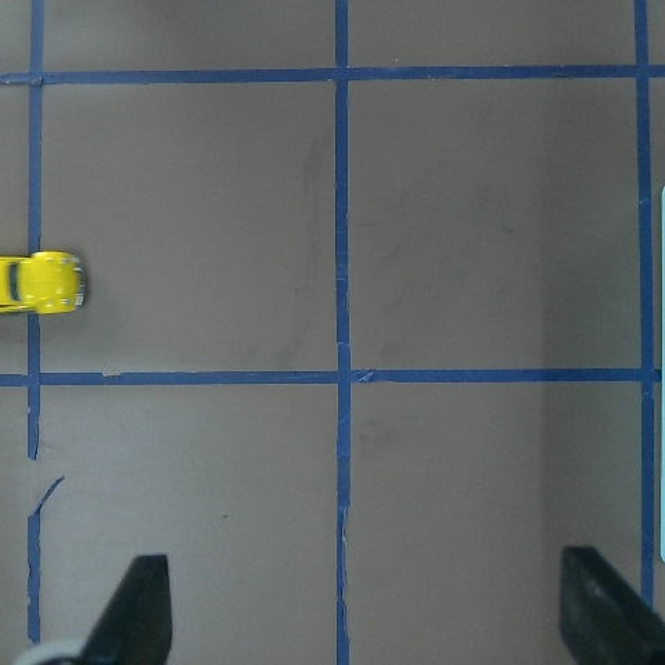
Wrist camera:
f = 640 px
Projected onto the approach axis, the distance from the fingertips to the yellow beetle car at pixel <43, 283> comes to 34 cm.
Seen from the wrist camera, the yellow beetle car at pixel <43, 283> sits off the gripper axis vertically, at 6 cm up.
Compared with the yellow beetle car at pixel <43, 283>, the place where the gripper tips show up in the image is lower.
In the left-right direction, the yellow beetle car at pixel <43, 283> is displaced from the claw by 22 cm left.
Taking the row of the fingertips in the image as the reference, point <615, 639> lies below it.
